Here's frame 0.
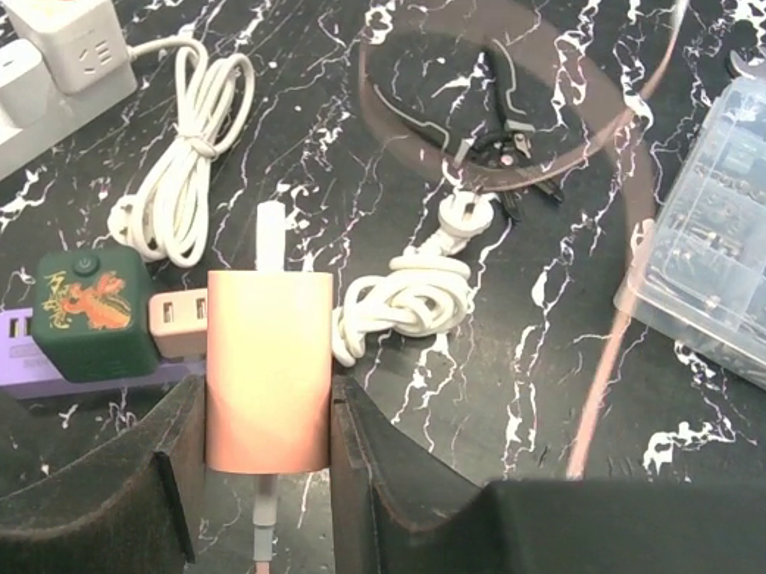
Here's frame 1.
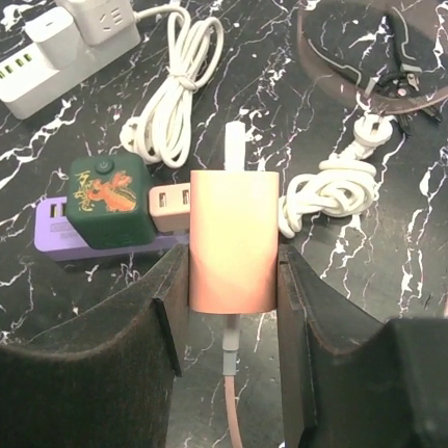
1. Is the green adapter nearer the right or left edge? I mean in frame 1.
Left
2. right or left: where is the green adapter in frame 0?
Left
